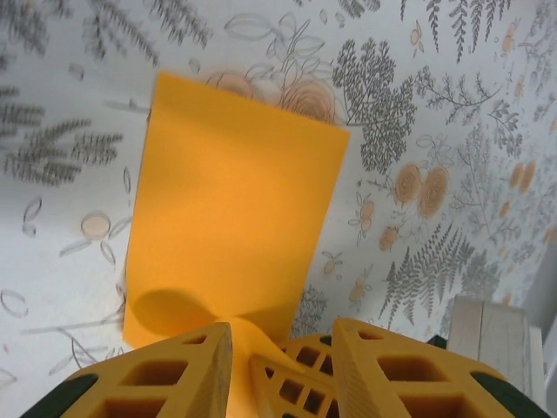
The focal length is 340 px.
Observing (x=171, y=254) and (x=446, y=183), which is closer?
(x=171, y=254)

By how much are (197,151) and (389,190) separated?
0.453ft

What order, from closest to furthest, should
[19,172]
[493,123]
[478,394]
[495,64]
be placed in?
[478,394]
[19,172]
[495,64]
[493,123]

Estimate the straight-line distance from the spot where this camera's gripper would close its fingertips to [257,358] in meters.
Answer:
0.09

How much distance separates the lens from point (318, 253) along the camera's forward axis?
0.20 m

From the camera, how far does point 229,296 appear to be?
6.39 inches

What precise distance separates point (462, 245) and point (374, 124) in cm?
20.3

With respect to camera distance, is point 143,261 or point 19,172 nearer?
point 19,172

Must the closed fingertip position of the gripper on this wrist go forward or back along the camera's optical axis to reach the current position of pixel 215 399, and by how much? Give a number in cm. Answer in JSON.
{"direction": "back", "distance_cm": 1.8}

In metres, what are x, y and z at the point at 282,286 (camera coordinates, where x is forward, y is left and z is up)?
(0.184, -0.004, -0.042)

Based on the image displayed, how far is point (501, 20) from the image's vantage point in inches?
9.66

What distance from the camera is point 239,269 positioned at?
6.34 inches

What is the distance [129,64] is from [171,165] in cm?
3.6

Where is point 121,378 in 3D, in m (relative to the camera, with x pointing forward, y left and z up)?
(0.064, 0.029, -0.032)

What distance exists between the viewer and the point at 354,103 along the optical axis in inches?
6.97

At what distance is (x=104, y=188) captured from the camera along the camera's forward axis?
11.5 centimetres

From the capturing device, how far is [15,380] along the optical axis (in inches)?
4.55

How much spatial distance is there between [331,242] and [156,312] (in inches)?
4.08

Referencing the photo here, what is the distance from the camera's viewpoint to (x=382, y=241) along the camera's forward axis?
0.770ft

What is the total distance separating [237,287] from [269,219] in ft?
0.12

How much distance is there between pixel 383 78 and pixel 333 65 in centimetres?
4.0

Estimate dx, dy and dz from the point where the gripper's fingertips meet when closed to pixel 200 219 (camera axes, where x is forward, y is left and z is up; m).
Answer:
(0.047, 0.032, 0.030)

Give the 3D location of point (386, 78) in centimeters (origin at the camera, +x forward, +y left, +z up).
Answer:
(18.7, -6.1, 7.1)

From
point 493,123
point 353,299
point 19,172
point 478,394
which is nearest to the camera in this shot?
point 478,394

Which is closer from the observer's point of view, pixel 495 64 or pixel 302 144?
pixel 302 144

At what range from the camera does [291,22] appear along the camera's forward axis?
0.14 meters

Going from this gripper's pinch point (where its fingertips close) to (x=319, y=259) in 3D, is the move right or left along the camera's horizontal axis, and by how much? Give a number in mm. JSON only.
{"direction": "right", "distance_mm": 24}
